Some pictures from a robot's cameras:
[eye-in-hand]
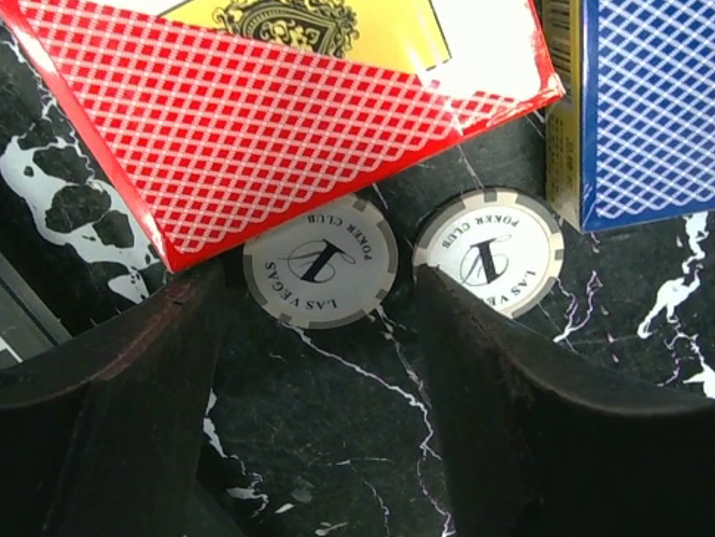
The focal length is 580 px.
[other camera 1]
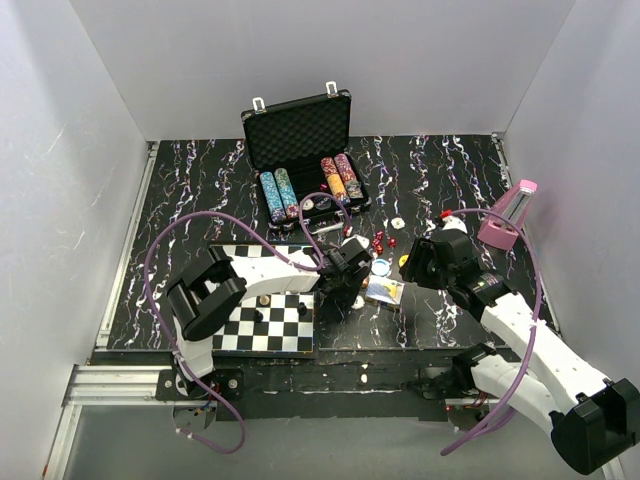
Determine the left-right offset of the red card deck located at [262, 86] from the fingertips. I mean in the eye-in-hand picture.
left: 1.0 cm

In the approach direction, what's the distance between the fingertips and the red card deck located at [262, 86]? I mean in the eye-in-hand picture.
0.8 cm

